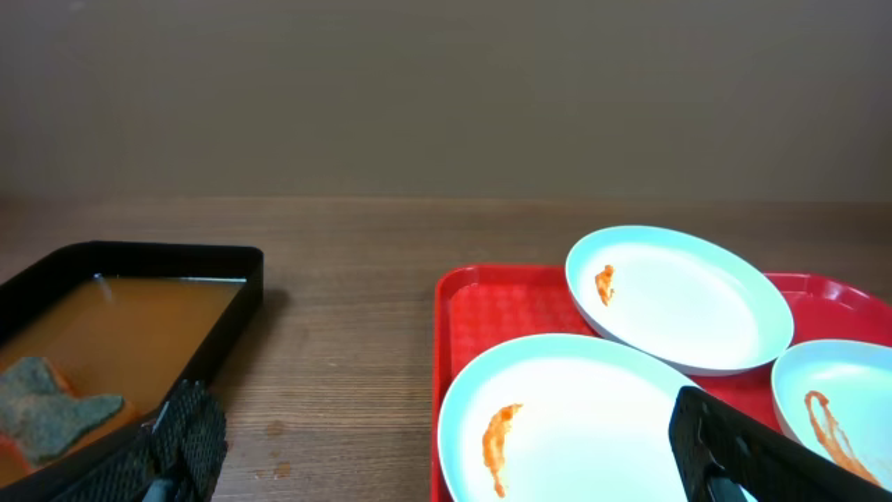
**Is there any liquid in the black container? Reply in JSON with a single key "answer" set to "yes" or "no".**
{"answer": "yes"}

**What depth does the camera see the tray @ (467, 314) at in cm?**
39.6

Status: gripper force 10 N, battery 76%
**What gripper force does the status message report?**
The reported gripper force is 10 N.

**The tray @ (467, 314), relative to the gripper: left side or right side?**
right

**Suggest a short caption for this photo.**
Dirty dishes awaiting a wash

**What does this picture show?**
A robot gripper's view of a wooden table holding pale dishes with orange smears on a red tray, beside a black container of brownish liquid with a sponge-like object in it.

